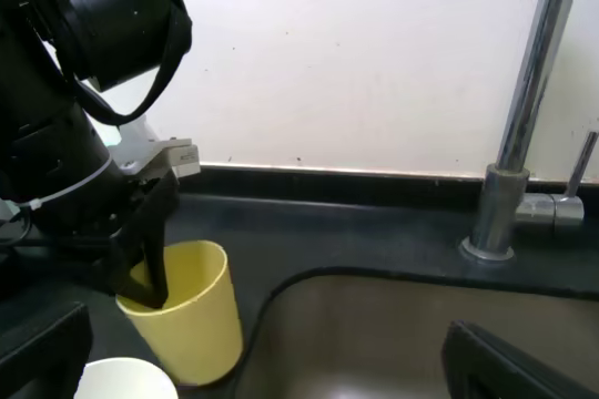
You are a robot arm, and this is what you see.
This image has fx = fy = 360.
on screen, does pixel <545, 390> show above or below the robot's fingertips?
Below.
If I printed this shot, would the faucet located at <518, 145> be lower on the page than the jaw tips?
No.
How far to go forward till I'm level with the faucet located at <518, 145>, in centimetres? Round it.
About 27 centimetres.
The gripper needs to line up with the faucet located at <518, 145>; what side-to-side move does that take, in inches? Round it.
Right: 9 inches.
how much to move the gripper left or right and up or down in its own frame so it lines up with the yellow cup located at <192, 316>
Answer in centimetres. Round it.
Left: 5 centimetres / down: 9 centimetres.
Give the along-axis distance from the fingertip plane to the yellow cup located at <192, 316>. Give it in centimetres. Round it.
About 10 centimetres.
